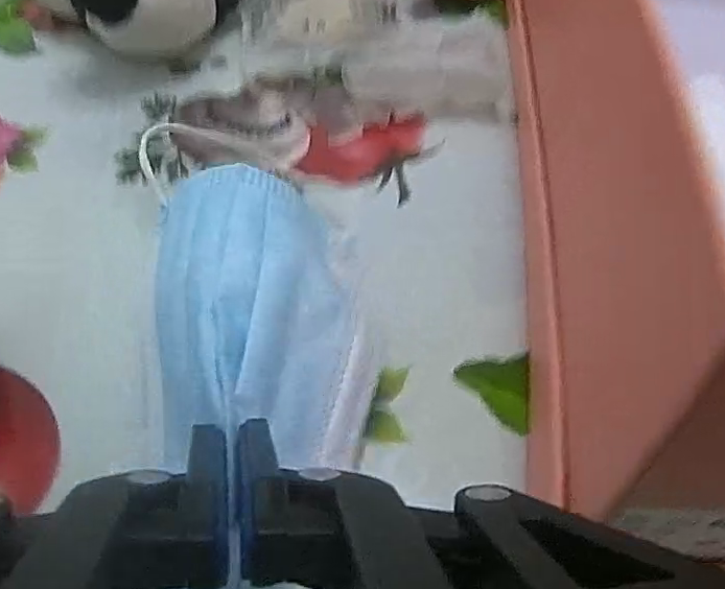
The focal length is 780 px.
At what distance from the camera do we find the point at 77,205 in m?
0.276

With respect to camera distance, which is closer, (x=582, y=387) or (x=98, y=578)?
(x=98, y=578)

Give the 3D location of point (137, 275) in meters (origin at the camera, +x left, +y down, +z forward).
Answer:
(0.077, -0.007, 0.257)

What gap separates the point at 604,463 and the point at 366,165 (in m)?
0.170

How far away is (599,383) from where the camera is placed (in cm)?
16.9

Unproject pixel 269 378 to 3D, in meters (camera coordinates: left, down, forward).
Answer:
(0.021, 0.019, 0.175)

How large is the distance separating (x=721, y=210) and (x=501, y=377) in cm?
13.1

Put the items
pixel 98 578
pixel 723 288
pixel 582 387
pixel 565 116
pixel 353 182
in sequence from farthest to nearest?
pixel 353 182 > pixel 565 116 > pixel 582 387 > pixel 723 288 > pixel 98 578

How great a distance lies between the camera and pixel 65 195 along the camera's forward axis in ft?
0.914

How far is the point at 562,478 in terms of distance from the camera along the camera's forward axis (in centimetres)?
18.3

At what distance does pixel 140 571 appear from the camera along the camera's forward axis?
0.096 metres

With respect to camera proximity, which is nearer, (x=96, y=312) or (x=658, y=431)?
(x=658, y=431)

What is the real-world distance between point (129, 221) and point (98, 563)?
0.682 ft

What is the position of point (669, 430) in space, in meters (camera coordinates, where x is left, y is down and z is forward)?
(-0.053, 0.023, 0.125)

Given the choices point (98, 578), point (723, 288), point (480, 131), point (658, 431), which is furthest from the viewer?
point (480, 131)

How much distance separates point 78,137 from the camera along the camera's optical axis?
0.299 meters

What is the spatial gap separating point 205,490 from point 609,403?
0.291 ft

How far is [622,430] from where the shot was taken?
0.148 metres

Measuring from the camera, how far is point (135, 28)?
0.298 meters

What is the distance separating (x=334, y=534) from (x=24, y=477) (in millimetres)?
143

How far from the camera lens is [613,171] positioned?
17.5cm

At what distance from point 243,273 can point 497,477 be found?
94 mm
